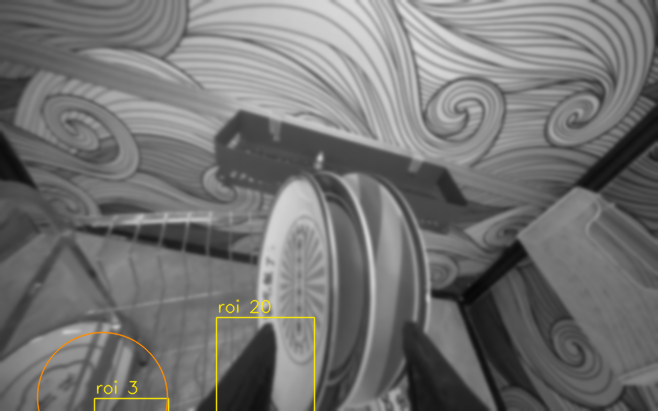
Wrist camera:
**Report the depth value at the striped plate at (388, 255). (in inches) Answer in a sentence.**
The camera is separated from the striped plate at (388, 255) by 7 in.

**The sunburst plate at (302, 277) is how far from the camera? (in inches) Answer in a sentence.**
By my estimate, the sunburst plate at (302, 277) is 9 in from the camera.

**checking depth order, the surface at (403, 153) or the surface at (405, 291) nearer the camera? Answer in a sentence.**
Of the surface at (403, 153) and the surface at (405, 291), nearest the camera position is the surface at (405, 291).

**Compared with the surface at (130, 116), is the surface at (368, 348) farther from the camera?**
No.

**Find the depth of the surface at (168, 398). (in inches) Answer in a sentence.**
The camera is separated from the surface at (168, 398) by 16 in.

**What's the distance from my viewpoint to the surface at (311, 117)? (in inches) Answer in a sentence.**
In camera coordinates, the surface at (311, 117) has a depth of 17 in.

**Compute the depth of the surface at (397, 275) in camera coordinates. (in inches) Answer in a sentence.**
Along the camera's viewing axis, the surface at (397, 275) is 7 in out.

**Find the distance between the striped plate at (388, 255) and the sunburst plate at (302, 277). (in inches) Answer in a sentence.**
The 3D distance between the striped plate at (388, 255) and the sunburst plate at (302, 277) comes to 3 in.

